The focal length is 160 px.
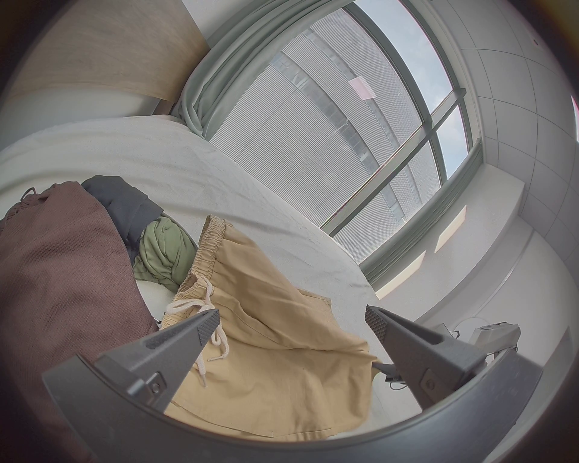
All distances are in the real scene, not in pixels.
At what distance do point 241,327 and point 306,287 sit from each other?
305mm

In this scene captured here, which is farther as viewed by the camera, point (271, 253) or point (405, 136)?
point (405, 136)

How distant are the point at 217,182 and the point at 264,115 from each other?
0.76 metres

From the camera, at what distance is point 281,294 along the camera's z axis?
0.705 feet

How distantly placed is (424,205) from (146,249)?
2320 mm

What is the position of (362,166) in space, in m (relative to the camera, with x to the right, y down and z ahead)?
(0.687, -0.613, 1.328)

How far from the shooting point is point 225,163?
2.564 feet

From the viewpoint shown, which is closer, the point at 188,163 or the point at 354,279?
the point at 188,163

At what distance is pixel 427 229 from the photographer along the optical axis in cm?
164.7

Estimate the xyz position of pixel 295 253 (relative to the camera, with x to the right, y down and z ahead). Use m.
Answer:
(0.024, 0.084, 0.602)

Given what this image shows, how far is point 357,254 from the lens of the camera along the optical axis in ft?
5.84

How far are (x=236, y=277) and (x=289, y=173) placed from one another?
116.1 centimetres

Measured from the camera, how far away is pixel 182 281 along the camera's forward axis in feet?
0.65

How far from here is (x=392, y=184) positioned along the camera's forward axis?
1.35 meters

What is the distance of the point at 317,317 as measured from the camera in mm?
223

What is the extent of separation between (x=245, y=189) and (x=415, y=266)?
2201 mm

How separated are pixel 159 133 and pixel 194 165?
229 millimetres

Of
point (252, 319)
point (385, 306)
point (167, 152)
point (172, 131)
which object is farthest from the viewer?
point (385, 306)

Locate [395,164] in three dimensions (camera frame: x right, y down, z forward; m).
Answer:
(1.018, -0.648, 1.246)

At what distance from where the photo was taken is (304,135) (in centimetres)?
108.4

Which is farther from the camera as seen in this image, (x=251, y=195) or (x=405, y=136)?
(x=405, y=136)

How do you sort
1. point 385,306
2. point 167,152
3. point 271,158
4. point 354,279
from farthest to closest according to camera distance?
point 385,306
point 271,158
point 354,279
point 167,152

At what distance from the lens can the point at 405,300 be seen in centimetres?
156.7
